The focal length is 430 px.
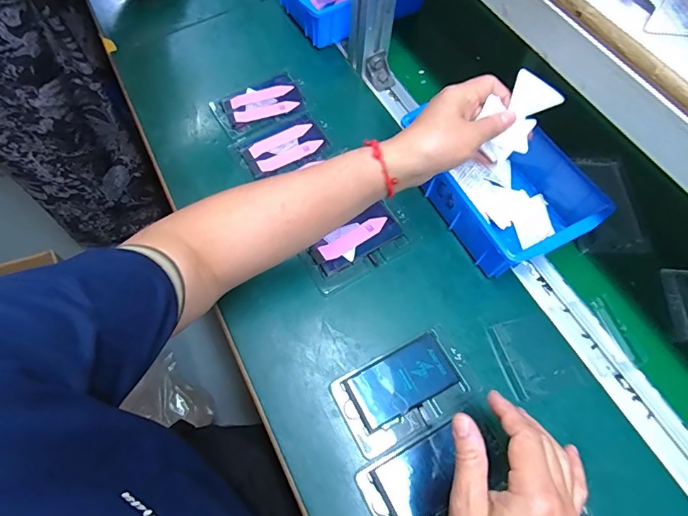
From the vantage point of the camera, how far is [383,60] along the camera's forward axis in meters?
0.570

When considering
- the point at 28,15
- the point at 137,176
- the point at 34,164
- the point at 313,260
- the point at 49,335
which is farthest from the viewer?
the point at 137,176

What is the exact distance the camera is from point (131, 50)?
60.4 centimetres

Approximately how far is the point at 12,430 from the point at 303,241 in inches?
9.96

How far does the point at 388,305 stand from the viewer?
458mm

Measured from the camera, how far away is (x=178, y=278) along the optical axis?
31.6cm

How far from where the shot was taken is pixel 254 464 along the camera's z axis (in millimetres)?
533

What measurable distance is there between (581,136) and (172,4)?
627 mm

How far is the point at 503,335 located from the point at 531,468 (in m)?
0.167

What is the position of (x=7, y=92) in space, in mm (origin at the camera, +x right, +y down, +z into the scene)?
(-539, -265, 635)

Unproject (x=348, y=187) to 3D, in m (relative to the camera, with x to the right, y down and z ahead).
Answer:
(0.003, -0.061, 0.368)

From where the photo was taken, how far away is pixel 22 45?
0.603 metres

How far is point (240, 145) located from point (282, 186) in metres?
0.192

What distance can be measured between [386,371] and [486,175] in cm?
25.5

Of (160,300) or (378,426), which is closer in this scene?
(160,300)

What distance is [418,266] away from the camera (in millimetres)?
476

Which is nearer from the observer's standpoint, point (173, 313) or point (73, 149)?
point (173, 313)

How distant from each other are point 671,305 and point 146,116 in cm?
64.8

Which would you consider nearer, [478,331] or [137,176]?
[478,331]

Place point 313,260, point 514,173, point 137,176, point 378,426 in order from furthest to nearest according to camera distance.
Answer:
point 137,176 → point 514,173 → point 313,260 → point 378,426

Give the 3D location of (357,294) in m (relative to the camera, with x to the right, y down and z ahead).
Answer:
(0.012, 0.037, 0.463)

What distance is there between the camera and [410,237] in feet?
1.603

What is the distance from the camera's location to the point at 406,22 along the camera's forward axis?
674 millimetres
